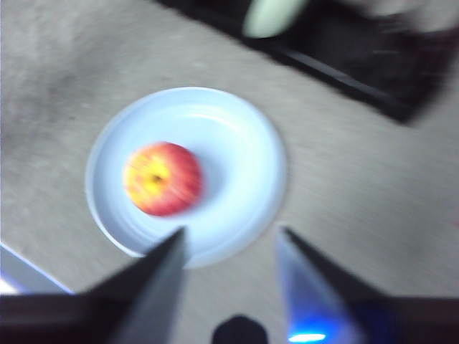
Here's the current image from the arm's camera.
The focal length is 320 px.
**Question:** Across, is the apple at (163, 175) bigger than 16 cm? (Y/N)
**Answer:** N

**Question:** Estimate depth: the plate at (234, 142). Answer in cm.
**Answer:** It's 36.3 cm away.

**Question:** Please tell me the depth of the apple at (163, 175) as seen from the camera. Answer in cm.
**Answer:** I'd say 28.2 cm.

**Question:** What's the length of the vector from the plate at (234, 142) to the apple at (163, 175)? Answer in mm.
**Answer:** I'd say 109 mm.

